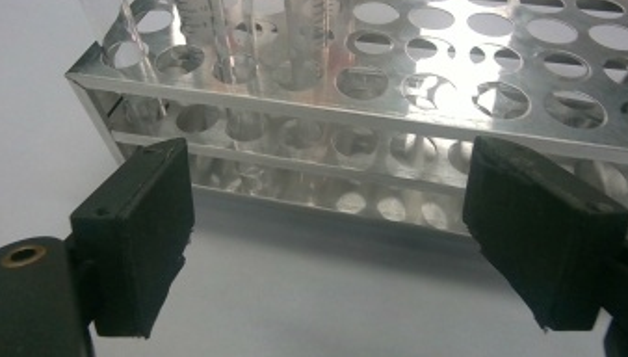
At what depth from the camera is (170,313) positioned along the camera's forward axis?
0.166 metres

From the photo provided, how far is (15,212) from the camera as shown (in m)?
0.196

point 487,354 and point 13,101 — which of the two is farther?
point 13,101

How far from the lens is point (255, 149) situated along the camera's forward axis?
0.163 meters

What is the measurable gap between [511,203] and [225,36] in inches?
4.74

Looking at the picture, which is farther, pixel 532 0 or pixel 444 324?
pixel 532 0

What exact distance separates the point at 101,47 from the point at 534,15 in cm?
17.6

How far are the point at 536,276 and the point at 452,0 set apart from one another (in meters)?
0.140

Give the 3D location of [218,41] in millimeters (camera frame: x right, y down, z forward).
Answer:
(-38, -54, 156)

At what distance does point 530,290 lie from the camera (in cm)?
8.4

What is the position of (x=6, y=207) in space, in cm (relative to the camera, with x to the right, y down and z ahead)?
(-15.5, 1.5, 19.8)

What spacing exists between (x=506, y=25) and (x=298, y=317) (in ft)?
0.484

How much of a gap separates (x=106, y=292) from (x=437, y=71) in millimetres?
126

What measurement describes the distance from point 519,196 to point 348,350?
100 mm

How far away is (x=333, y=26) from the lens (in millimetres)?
165

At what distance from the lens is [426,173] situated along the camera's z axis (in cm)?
15.5

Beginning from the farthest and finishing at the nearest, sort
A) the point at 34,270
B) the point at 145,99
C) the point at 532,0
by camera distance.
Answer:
the point at 532,0
the point at 145,99
the point at 34,270

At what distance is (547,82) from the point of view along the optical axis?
0.144 meters

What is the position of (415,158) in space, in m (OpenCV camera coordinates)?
(0.039, -0.008, 0.158)

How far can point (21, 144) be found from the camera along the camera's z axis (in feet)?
0.737

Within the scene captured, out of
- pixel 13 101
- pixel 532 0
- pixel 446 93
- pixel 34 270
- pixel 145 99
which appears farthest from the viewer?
pixel 13 101

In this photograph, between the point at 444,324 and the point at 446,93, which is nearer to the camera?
the point at 446,93

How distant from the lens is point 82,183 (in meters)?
0.208
